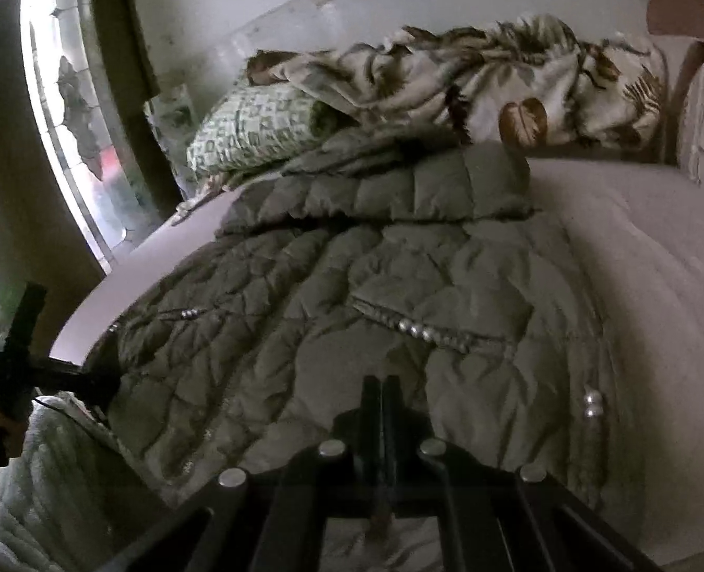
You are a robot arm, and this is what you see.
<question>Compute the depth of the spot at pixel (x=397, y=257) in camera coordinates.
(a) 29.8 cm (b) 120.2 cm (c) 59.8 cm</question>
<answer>(a)</answer>
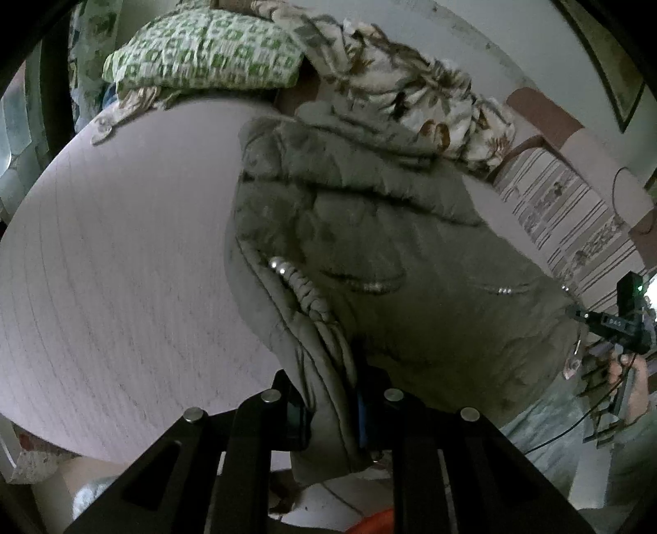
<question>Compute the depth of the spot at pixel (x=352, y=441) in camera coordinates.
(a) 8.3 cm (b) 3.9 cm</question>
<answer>(a)</answer>
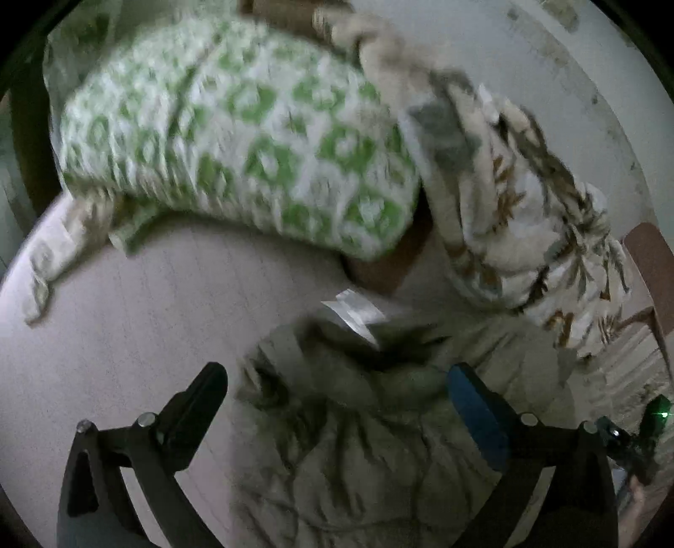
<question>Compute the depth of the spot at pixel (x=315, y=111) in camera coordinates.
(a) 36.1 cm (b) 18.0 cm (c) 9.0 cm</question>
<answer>(b)</answer>
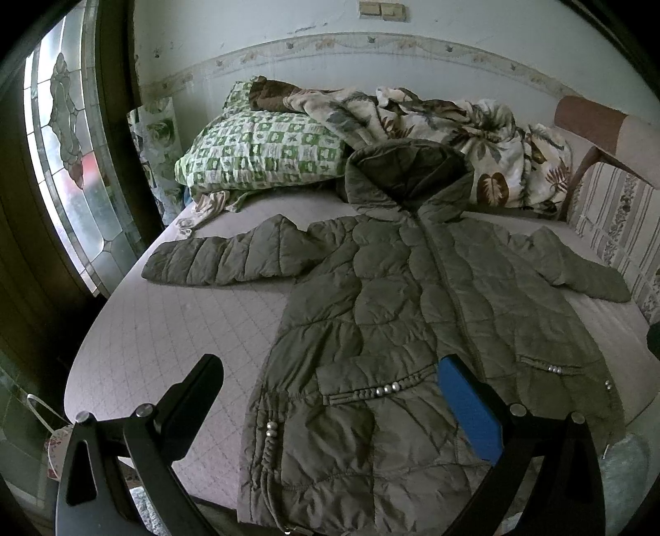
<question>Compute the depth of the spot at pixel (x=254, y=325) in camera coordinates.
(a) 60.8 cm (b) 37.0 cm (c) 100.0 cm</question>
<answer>(b)</answer>
